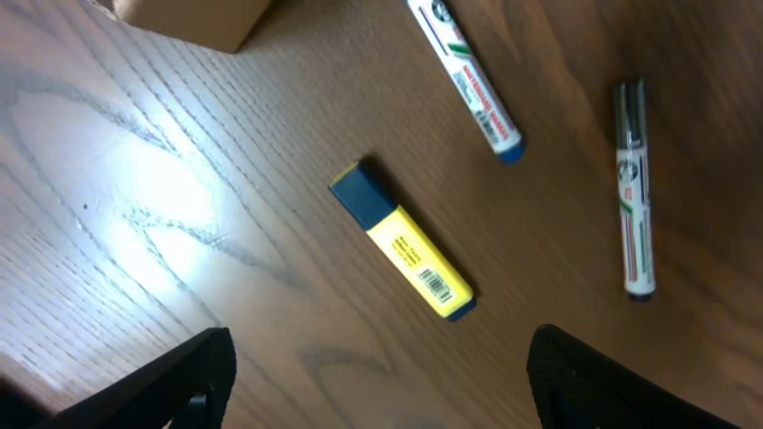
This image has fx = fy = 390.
If the robot finishes with the dark-capped white marker seen at [633, 190] and moves on to the blue-tipped white marker seen at [465, 78], is its sideways motion in the image to the left or right?
Left
Treating the picture as a map oriented with north at the top, which is further south: the dark-capped white marker seen at [633, 190] or the blue-tipped white marker seen at [465, 78]?
The dark-capped white marker
Sorting by position in the frame with the highest in the image listed first, which of the dark-capped white marker seen at [633, 190] or the blue-tipped white marker seen at [465, 78] comes first?
The blue-tipped white marker
After rotating the photo 90 degrees clockwise, is the blue-tipped white marker seen at [465, 78] lower or higher than the dark-capped white marker seen at [633, 190]?
Higher
